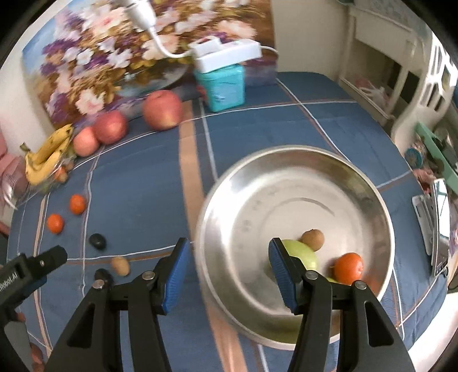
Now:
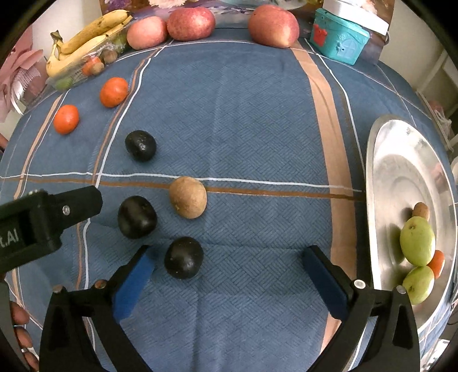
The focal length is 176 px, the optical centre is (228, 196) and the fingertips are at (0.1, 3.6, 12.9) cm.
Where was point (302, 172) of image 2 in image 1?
[174, 238]
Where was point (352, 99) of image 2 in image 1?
[218, 157]
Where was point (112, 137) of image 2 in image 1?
[84, 235]
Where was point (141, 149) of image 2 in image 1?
[98, 244]
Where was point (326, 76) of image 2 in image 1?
[199, 145]
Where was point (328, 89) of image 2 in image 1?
[195, 160]
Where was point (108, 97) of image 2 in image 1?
[75, 209]
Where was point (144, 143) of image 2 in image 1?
[99, 241]
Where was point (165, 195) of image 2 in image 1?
[110, 266]
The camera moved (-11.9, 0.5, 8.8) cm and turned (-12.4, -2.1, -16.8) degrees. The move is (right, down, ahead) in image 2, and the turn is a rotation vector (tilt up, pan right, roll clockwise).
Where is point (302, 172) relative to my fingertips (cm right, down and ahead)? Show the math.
Match in image 1: (174, 238)
Lens distortion: too large to triangulate
Depth ≈ 12.1 cm
Right of the camera ≈ 5.5 cm
Down from the camera ≈ -1.8 cm
From the fingertips = (right, down, depth) − fingertips = (5.5, -1.8, 12.1) − (0.1, 3.6, 12.9) = (5.4, -5.4, -0.8) cm
Between the fingers? no
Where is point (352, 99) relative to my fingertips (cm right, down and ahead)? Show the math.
Match in image 1: (218, 157)
Lens distortion: too large to triangulate
Depth ≈ 13.9 cm
Right of the camera ≈ 14.1 cm
Down from the camera ≈ -11.0 cm
From the fingertips = (right, down, depth) − fingertips = (14.1, -11.0, 13.9) − (0.1, 3.6, 12.9) = (14.0, -14.6, 1.0) cm
Between the fingers? no
